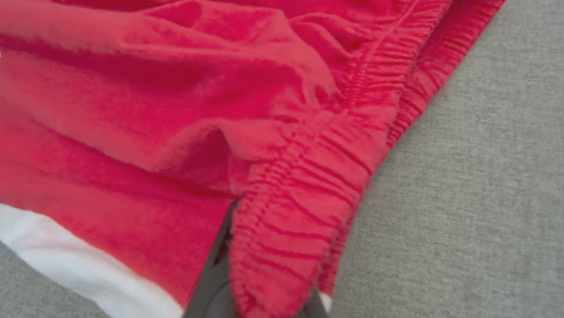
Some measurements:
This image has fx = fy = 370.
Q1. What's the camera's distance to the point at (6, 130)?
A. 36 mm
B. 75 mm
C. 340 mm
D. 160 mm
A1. D. 160 mm

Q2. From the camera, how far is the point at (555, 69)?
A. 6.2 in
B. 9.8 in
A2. A. 6.2 in

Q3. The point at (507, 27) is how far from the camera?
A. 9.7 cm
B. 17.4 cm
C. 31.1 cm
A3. B. 17.4 cm

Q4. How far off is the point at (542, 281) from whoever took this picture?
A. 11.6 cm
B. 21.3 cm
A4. A. 11.6 cm

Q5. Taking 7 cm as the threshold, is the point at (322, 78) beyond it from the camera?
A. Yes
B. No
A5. A. Yes

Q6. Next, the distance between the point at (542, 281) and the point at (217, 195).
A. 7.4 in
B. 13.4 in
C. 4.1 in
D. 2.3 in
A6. C. 4.1 in

